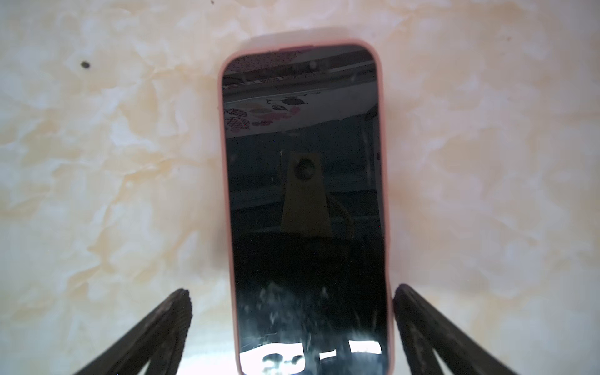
**Gripper fingertips to the pink case at (317, 38), straight line: at most 30 cm?
a: No
b: Yes**
b

**Camera directions only: what left/right, up/down and forward/back move takes the phone at (303, 127) to the pink case at (317, 38)?
a: 0.8 cm to the right; 4.4 cm down; 0.9 cm forward
b: 0.8 cm to the right; 4.4 cm up; 0.9 cm forward**
b

